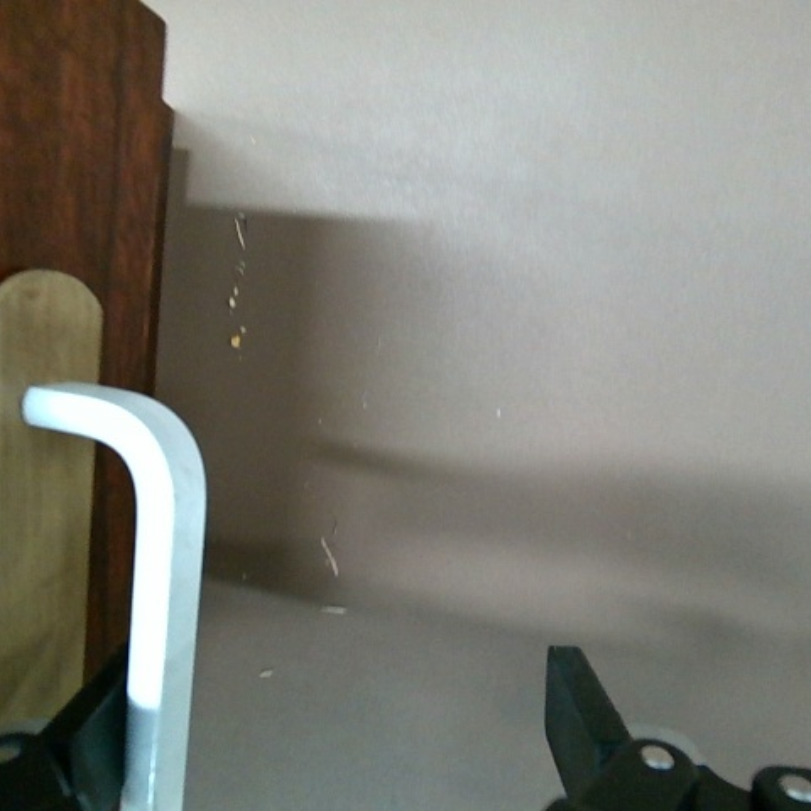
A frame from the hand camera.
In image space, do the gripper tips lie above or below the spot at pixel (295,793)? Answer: Above
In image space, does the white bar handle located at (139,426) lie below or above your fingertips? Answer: Above
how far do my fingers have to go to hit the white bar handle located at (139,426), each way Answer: Left 36 mm, up 64 mm and back 40 mm
